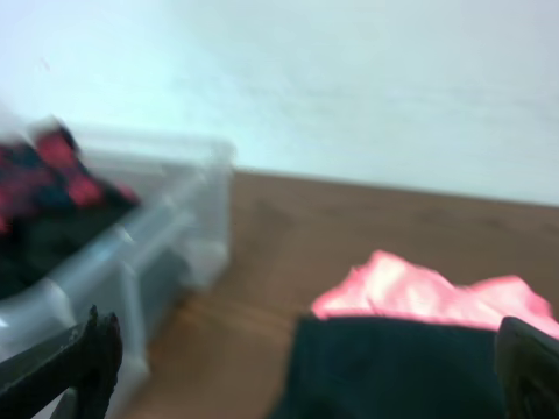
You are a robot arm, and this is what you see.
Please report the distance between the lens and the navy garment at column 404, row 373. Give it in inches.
9.6
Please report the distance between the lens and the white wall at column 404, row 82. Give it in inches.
21.1
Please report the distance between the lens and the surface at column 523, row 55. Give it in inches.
18.6
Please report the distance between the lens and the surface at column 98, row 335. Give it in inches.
3.6
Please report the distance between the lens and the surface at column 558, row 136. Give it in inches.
19.6
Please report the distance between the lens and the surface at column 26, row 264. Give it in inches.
13.8
